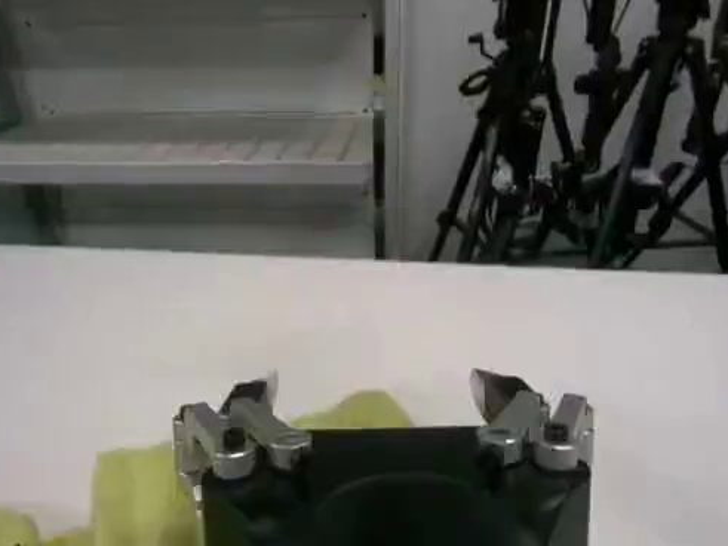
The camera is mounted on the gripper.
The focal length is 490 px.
(1) Depth estimate for the point at (337, 94), please.
Solution: 112.8 centimeters
(2) The point at (190, 141) and the point at (337, 94): distance?
Solution: 35.5 centimeters
(3) What's the distance from my viewpoint to the point at (341, 318)?
Solution: 31.7 centimeters
(4) The point at (537, 330) vs the point at (232, 45): is the first one nearer the camera? Reply YES or NO.
Solution: YES
(5) What depth does the camera see the point at (501, 92) at?
Solution: 83.4 centimeters
(6) Which one is farther, camera-wise: the point at (190, 141) or the point at (249, 377)?
Solution: the point at (190, 141)
